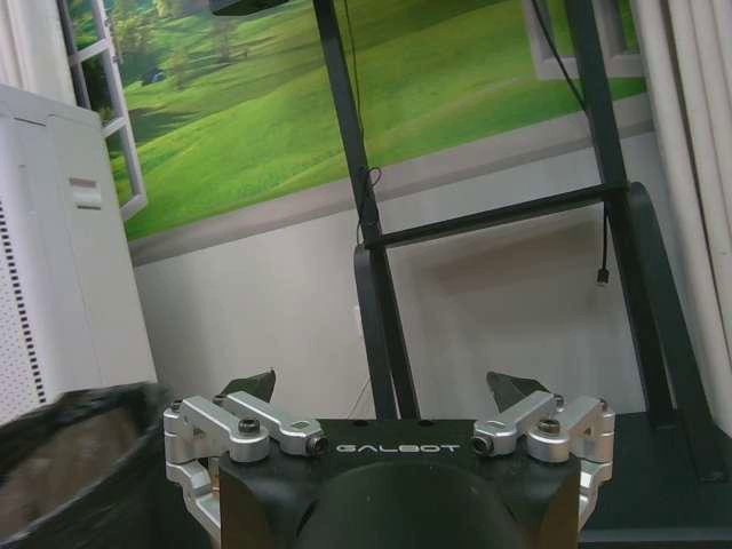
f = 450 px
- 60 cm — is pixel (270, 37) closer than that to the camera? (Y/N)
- N
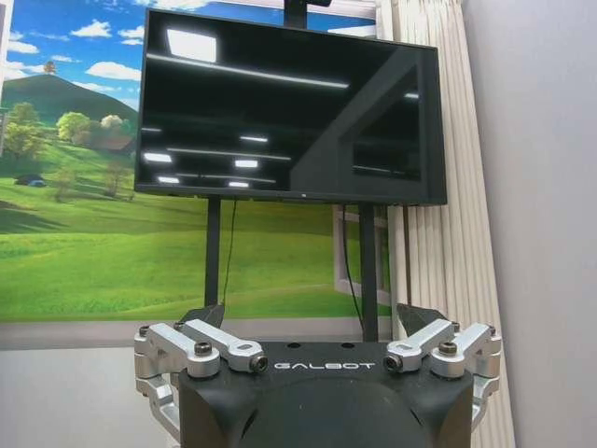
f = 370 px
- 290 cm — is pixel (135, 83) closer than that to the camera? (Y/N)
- Y
